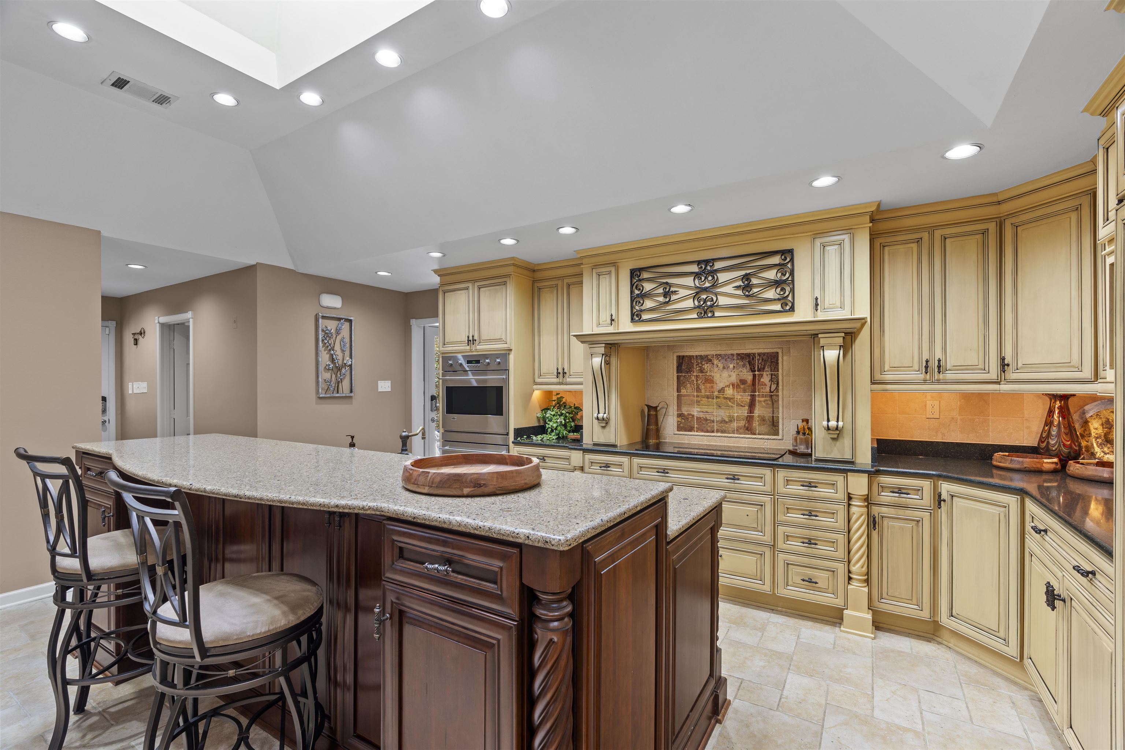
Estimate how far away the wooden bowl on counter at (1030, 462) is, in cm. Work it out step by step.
Opposite edges: (991, 460), (1060, 465)
Actual span ~ 37.4 cm
Span in pixels = sqrt((1060 - 991)**2 + (465 - 460)**2) = 69 px
Focal length ~ 500 px
Distance = focal length * actual span / span in pixels = 500 * 37.4 / 69 = 271.0 cm
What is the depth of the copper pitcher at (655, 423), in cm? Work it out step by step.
Opposite edges: (656, 404), (655, 444)
Actual span ~ 32.8 cm
Span in pixels = sqrt((656 - 655)**2 + (444 - 404)**2) = 40 px
Distance = focal length * actual span / span in pixels = 500 * 32.8 / 40 = 410.0 cm
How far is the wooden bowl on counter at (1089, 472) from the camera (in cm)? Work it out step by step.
Opposite edges: (1066, 468), (1114, 472)
Actual span ~ 23.8 cm
Span in pixels = sqrt((1114 - 1066)**2 + (472 - 468)**2) = 48 px
Distance = focal length * actual span / span in pixels = 500 * 23.8 / 48 = 247.9 cm
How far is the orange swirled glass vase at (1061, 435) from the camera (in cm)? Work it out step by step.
Opposite edges: (1061, 394), (1061, 467)
Actual span ~ 40.3 cm
Span in pixels = 467 - 394 = 73 px
Distance = focal length * actual span / span in pixels = 500 * 40.3 / 73 = 276.0 cm
